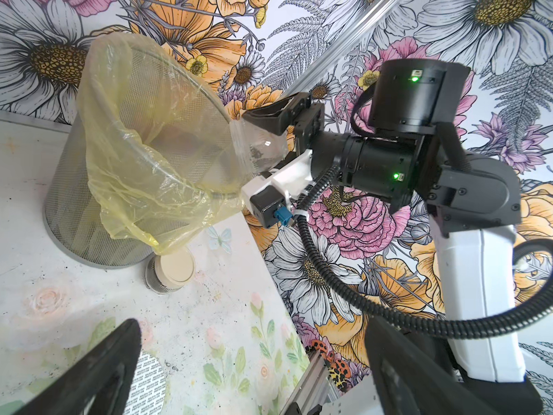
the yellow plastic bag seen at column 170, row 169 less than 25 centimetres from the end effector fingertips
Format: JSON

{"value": true}

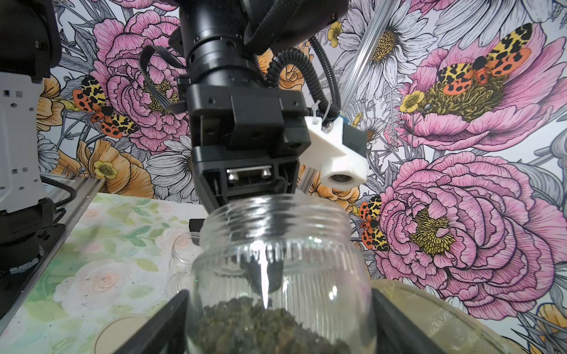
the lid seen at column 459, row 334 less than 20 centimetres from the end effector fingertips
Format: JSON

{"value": false}

